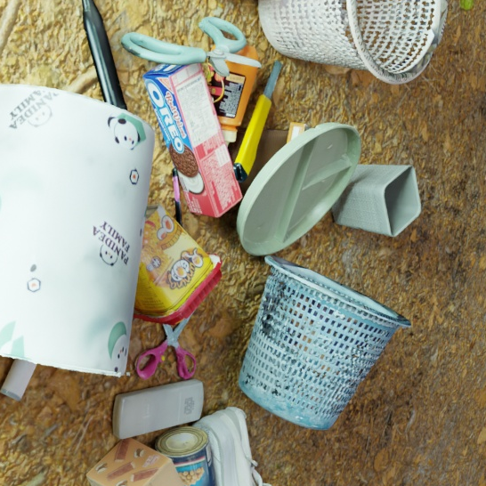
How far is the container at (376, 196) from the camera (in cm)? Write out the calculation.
Opposite edges: (331, 208), (421, 208)
Real span across the view ≈ 14.3 cm
Apparent span = 421 - 331 = 90 px
Focal length ≈ 820 px
Distance from the camera = focal length × real span / apparent span = 820 × 14.3 / 90 = 130.3 cm
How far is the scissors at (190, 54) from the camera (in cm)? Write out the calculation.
Opposite edges: (123, 35), (261, 65)
Real span across the view ≈ 17.4 cm
Apparent span = √((261 - 123)² + (65 - 35)²) = 141 px
Distance from the camera = focal length × real span / apparent span = 820 × 17.4 / 141 = 101.2 cm
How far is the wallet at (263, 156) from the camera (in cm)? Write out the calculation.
Opposite edges: (287, 129), (239, 187)
Real span across the view ≈ 10.6 cm
Apparent span = √((287 - 239)² + (187 - 129)²) = 75 px
Distance from the camera = focal length × real span / apparent span = 820 × 10.6 / 75 = 115.9 cm
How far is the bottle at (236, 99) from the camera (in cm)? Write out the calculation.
Opposite edges: (207, 60), (230, 143)
Real span across the view ≈ 11.5 cm
Apparent span = √((230 - 207)² + (143 - 60)²) = 86 px
Distance from the camera = focal length × real span / apparent span = 820 × 11.5 / 86 = 109.7 cm
